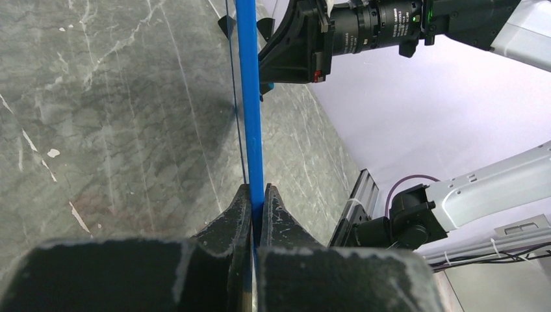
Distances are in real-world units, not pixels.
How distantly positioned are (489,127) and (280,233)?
2.336 ft

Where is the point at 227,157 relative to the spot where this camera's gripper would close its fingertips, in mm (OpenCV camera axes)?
(-52, -18, 192)

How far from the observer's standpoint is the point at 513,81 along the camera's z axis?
1.856ft

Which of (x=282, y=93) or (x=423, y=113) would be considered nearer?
(x=282, y=93)

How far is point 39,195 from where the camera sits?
0.180 metres

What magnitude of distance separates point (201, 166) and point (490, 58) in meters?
0.623

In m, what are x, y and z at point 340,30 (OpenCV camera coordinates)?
(0.074, -0.142, 0.312)

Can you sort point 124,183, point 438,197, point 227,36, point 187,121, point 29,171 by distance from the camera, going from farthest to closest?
point 227,36 > point 438,197 > point 187,121 > point 124,183 > point 29,171

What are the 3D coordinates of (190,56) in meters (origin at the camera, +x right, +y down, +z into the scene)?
(-0.111, -0.134, 0.371)

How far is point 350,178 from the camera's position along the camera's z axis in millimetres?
643

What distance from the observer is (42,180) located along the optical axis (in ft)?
0.609

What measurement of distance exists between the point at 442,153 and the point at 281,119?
0.431 metres

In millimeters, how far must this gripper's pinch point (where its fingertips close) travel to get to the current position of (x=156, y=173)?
146

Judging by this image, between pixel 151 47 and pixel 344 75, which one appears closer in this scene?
pixel 151 47

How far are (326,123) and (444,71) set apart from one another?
0.911ft

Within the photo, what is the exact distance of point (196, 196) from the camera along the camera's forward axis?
0.280m

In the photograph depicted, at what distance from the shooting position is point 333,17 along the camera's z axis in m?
0.307

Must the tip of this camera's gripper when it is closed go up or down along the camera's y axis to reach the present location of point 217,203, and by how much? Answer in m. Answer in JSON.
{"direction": "down", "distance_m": 0.031}

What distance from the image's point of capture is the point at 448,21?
30.7 centimetres

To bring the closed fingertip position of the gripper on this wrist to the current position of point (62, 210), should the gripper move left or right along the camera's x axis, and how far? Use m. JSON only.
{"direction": "left", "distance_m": 0.137}

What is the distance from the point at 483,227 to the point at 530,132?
0.241 metres

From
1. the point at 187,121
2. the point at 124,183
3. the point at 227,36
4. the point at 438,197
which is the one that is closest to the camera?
the point at 124,183

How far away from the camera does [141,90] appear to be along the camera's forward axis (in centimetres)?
28.4

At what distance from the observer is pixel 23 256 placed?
163 millimetres

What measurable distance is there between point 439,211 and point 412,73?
36.5cm

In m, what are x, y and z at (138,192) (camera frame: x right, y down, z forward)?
(-0.114, 0.029, 0.234)

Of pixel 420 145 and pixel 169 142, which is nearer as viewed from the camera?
pixel 169 142
